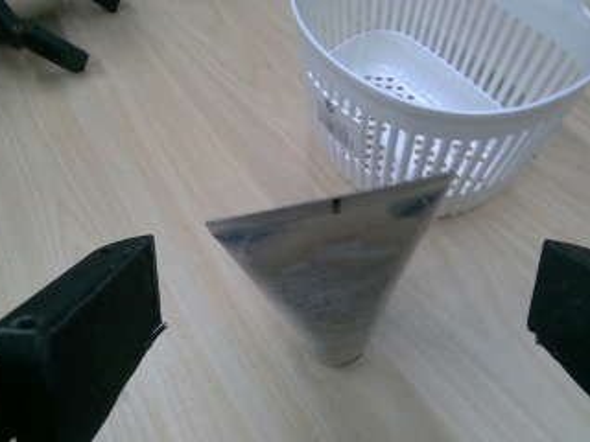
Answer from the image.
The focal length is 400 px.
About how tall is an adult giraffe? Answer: An adult giraffe usually stands about 4.5 to 5.5 metres tall.
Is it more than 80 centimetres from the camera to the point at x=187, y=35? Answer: nope
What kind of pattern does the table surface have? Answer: The table has a light wood-grain pattern.
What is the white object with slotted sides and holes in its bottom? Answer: A plastic basket
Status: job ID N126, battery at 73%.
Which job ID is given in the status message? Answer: The job ID is N126.
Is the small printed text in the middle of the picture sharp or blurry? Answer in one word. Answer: Blurry
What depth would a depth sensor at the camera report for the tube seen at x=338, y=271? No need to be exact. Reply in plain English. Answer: The tube seen at x=338, y=271 appears at a camera distance of 12 centimetres.
